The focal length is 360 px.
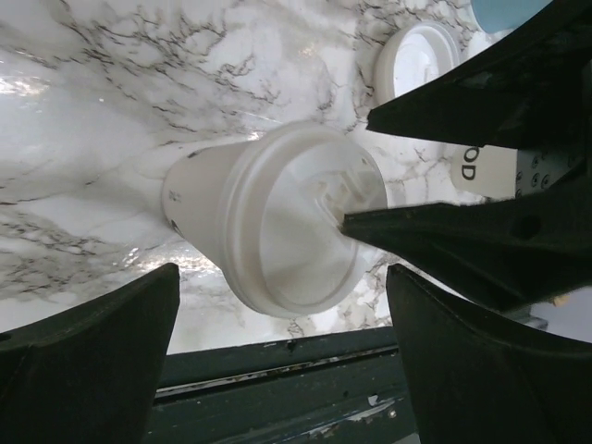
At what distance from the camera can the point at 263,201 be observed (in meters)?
0.137

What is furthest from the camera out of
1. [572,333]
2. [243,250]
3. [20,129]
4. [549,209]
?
[572,333]

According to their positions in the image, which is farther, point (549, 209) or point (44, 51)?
point (44, 51)

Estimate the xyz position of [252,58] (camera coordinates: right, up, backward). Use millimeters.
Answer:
(-32, 119, -255)

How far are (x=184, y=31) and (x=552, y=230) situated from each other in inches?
8.84

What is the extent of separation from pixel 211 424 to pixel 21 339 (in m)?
0.253

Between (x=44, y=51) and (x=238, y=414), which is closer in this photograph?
(x=44, y=51)

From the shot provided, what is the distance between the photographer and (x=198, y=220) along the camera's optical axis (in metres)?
0.172

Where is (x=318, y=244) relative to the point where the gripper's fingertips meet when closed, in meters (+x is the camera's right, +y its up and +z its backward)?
(0.015, 0.011, -0.009)

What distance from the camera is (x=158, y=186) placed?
0.231m

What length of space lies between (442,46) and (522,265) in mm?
269

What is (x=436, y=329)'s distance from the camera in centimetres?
9.7

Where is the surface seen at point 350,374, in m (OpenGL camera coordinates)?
(0.055, -0.157, -0.385)

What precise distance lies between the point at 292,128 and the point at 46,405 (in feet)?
0.389

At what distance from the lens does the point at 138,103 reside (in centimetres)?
21.5

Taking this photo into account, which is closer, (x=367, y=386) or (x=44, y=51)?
(x=44, y=51)

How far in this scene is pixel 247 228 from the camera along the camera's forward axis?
0.138 metres

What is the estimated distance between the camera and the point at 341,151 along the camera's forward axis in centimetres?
15.7

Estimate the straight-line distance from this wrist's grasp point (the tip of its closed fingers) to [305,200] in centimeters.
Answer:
3.1

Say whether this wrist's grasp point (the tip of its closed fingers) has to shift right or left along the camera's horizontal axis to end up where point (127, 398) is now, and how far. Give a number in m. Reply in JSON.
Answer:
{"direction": "left", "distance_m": 0.043}

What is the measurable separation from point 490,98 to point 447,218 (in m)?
0.068

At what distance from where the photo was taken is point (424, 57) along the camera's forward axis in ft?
1.087

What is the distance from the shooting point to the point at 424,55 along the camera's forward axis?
0.331 meters

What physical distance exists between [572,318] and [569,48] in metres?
0.752

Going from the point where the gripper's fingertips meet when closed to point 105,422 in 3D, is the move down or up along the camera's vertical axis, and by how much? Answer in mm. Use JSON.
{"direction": "down", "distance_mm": 31}

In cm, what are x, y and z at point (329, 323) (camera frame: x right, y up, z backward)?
(3.0, -9.4, -35.0)

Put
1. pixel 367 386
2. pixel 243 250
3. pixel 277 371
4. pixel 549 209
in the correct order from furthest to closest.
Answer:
pixel 367 386 → pixel 277 371 → pixel 243 250 → pixel 549 209
